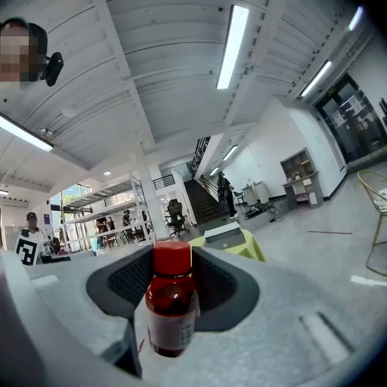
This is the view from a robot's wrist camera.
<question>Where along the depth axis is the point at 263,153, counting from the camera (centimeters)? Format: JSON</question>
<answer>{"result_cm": 346.8}</answer>
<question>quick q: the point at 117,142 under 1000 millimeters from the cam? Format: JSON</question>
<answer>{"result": false}</answer>
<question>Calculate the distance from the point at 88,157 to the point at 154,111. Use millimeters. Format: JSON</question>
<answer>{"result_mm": 1929}</answer>
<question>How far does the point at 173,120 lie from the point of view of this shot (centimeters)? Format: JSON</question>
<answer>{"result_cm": 222.5}</answer>
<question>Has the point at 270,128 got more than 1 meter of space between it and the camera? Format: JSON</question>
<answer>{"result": true}</answer>
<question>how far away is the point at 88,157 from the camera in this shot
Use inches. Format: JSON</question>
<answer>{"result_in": 78.5}</answer>
